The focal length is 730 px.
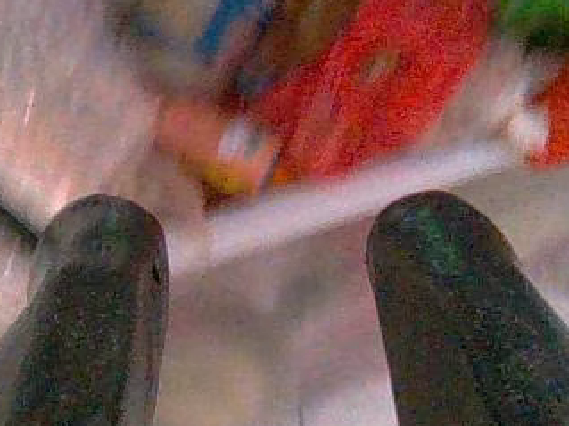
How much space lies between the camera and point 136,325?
0.238ft

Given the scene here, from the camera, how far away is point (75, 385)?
62 mm

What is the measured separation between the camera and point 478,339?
0.070m

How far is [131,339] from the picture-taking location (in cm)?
6.9

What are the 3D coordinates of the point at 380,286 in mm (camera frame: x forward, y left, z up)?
(105, -13, -10)

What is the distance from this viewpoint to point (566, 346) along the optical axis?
2.79 inches

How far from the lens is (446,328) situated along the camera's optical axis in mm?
76

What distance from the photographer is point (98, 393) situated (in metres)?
0.062

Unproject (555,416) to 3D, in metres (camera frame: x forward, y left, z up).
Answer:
(0.063, -0.022, -0.017)

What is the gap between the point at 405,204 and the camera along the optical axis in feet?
0.336

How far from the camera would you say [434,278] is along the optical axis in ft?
0.271
